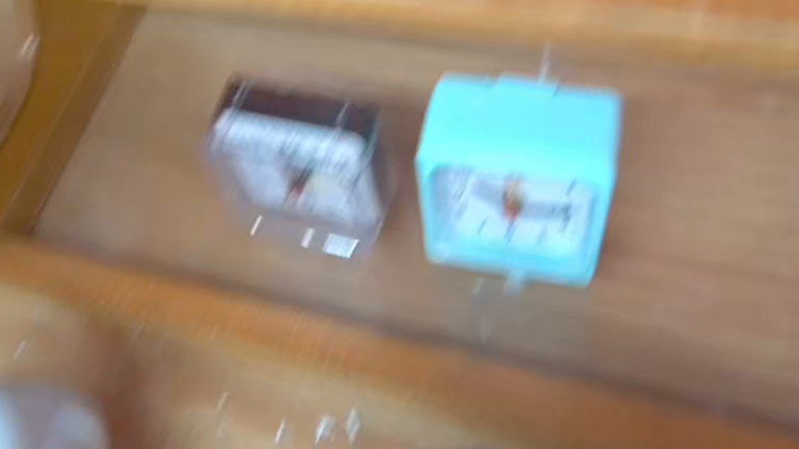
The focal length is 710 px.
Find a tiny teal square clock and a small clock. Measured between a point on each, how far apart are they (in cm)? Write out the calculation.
Tiny teal square clock: pixel (520, 142), depth ≈ 21.8 cm
Small clock: pixel (295, 146), depth ≈ 24.3 cm
Offset across the image ≈ 7.2 cm
Depth offset = 24.3 − 21.8 = 2.5 cm
Straight-line distance = √(offset across the image² + depth offset²) = √(7.2² + 2.5²) = 7.6 cm
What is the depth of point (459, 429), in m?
0.259
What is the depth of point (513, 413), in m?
0.233
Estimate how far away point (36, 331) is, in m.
0.310
